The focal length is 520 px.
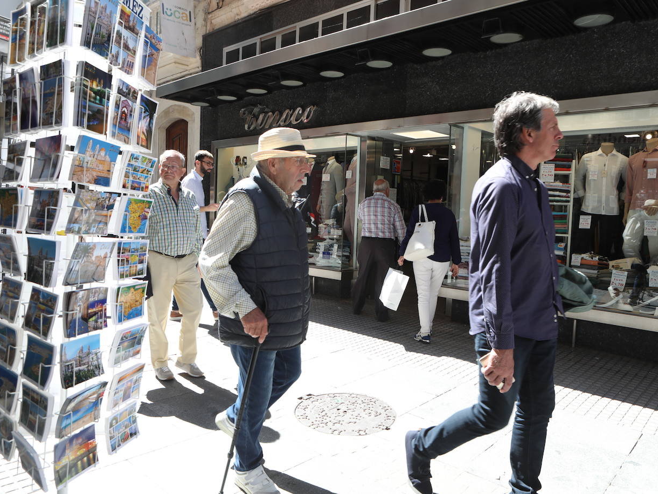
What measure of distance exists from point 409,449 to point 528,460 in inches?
23.5

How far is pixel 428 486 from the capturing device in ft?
8.86

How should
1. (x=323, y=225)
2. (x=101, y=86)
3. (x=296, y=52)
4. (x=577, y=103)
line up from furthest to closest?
(x=323, y=225) → (x=296, y=52) → (x=577, y=103) → (x=101, y=86)

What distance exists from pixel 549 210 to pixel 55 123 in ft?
7.43

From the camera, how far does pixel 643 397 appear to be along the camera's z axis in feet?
14.7

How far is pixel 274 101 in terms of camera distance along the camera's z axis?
31.4 ft

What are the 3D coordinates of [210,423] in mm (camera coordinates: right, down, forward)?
(-834, 1240, 3610)

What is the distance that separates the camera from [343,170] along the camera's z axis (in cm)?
887

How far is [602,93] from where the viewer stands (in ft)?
18.5

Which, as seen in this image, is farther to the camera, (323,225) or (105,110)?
(323,225)

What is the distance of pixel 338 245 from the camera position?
896 centimetres

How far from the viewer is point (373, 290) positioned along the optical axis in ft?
29.3

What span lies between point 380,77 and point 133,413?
6.41 metres

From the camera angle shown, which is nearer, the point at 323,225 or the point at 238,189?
the point at 238,189

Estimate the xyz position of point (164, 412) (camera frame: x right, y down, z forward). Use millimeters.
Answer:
(-1212, 1218, 3771)

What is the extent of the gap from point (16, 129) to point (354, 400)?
3.01 metres

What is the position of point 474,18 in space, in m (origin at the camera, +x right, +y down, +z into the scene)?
(1.47, -2.31, 5.22)

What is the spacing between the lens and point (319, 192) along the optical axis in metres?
9.27

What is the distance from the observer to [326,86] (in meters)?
8.62

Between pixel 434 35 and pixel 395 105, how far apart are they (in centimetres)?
175

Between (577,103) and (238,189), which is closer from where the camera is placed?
(238,189)

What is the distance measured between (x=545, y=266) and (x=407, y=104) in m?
5.55

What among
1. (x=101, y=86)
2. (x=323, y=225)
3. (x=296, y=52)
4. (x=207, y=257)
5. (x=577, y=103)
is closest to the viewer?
(x=101, y=86)
